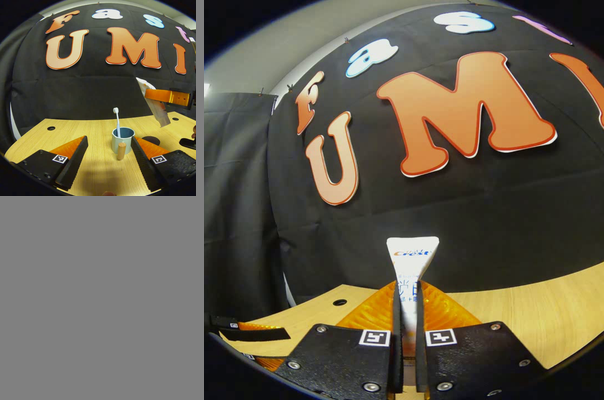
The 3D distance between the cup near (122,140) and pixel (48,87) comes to 22.9 inches.
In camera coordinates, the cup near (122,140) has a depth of 9.7 inches.
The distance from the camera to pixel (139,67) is 18.7 inches.
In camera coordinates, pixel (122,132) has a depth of 12.9 inches.
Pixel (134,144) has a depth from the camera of 4.4 inches.
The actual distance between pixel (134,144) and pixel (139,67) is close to 20.5 inches.
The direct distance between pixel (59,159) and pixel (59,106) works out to 22.7 inches.
